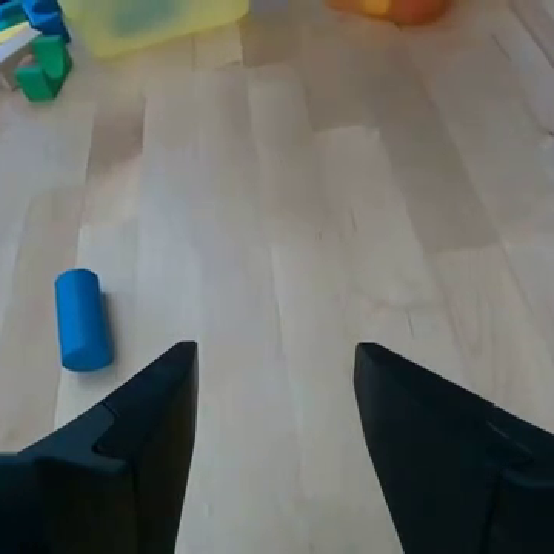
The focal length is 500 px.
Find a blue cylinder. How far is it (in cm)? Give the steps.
Pixel: (80, 320)
Endpoints: (73, 270), (90, 370)
Span in pixels = √((90 - 73)² + (370 - 270)²) = 101 px
Actual span ≈ 6.5 cm
Distance = focal length · actual span / span in pixels = 500 · 6.5 / 101 = 32.2 cm
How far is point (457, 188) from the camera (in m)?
0.333
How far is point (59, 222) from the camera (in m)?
0.386
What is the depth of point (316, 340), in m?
0.293
